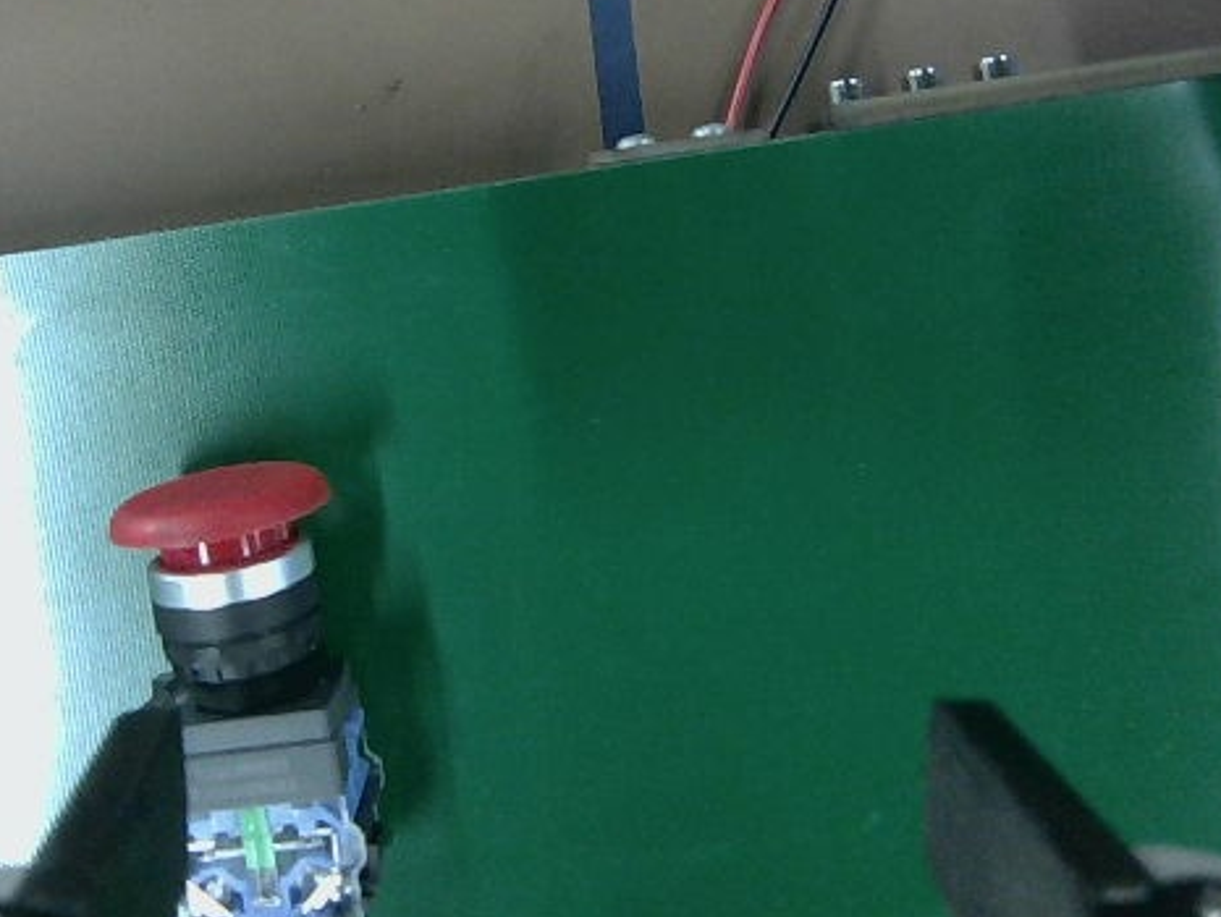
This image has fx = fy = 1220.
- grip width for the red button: 1.9 centimeters
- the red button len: 3.9 centimeters
